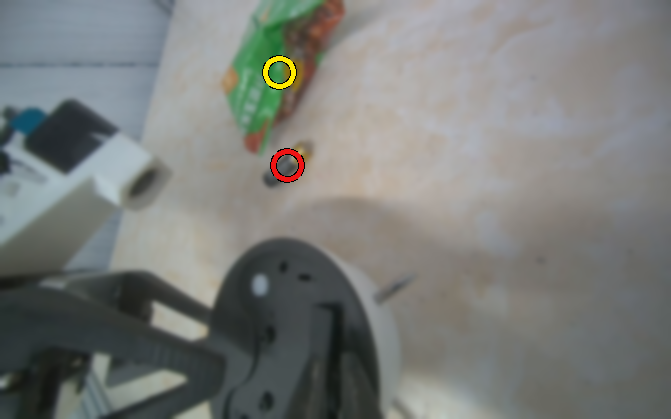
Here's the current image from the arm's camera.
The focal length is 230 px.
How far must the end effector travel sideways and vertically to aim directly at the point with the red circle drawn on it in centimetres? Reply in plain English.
Jog 4.0 cm left and 4.0 cm up.
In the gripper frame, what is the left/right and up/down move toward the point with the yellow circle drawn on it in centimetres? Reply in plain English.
Just 4.1 cm left and 10.3 cm up.
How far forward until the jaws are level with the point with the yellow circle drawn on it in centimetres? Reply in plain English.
13.7 cm.
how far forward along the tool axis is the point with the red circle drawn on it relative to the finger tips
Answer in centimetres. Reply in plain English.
Roughly 13.4 cm.
